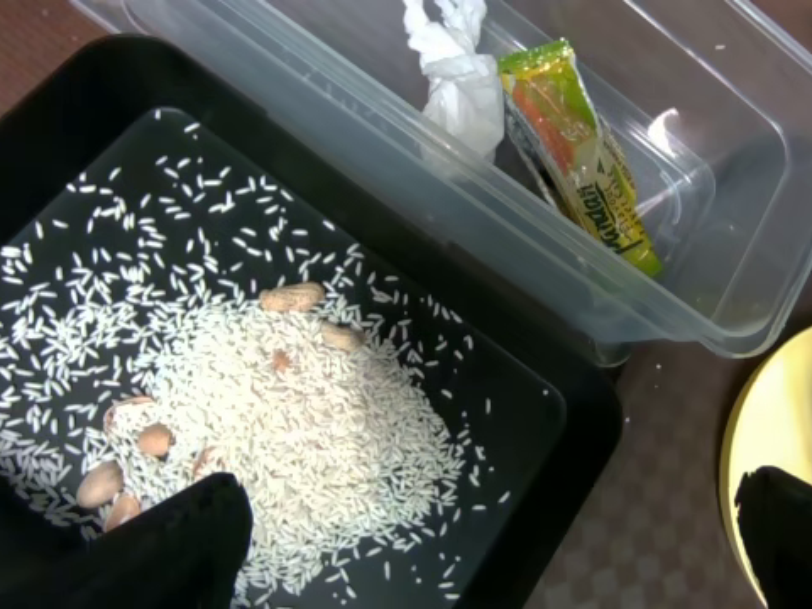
Horizontally, the white tissue is offset from the gripper to the left.
In the wrist camera view, aligning the jaws with the black bin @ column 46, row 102 takes a move of 0.169 m left and 0.051 m up.
Seen from the camera, the white tissue lies at a depth of 0.253 m.
Along its own axes, the gripper should go toward the yellow-green wrapper by 0.046 m right and 0.019 m up.
